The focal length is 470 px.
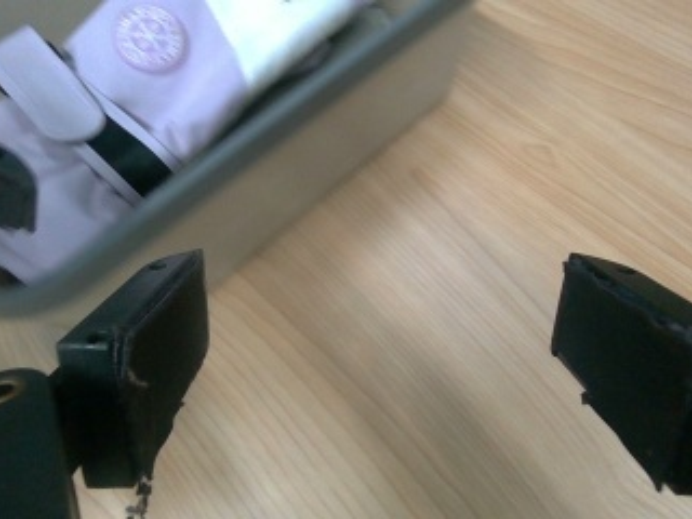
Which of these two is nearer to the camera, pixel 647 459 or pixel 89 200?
pixel 647 459

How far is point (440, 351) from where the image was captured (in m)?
0.216

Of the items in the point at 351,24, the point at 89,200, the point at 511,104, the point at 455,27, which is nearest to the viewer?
the point at 89,200

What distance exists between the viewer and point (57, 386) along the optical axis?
6.3 cm

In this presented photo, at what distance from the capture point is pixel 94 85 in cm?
19.6

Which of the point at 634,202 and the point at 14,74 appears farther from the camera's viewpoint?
the point at 634,202

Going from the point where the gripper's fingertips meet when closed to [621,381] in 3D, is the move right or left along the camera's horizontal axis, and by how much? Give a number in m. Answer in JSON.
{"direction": "right", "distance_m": 0.040}

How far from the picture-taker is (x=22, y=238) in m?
0.173

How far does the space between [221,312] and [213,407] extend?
4.5 centimetres

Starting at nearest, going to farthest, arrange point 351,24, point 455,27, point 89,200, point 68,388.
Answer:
point 68,388
point 89,200
point 455,27
point 351,24

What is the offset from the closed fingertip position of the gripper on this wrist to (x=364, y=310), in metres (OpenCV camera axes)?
(0.003, 0.018, 0.113)

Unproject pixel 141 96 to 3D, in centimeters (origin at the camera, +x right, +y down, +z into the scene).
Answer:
(-8.8, -7.0, 19.8)

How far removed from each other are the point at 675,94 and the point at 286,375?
0.865 ft

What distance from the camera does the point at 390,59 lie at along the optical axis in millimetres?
193

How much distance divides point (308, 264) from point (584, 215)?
142 millimetres

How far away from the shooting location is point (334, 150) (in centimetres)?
21.8

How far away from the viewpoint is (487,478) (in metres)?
0.194

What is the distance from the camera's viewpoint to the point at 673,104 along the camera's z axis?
264mm

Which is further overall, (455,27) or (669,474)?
(455,27)

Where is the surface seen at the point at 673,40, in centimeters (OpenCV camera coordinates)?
(19.6, -13.1, 28.4)

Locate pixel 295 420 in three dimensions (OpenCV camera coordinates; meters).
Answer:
(-0.023, 0.071, 0.207)

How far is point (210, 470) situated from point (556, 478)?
144 millimetres

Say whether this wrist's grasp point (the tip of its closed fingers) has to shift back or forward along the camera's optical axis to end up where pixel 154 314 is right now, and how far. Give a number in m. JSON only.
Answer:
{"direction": "back", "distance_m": 0.040}

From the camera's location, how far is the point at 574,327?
3.61 inches

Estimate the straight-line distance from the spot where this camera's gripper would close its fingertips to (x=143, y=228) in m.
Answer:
0.086

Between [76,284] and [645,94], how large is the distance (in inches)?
11.85

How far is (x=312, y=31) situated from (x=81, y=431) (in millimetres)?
199
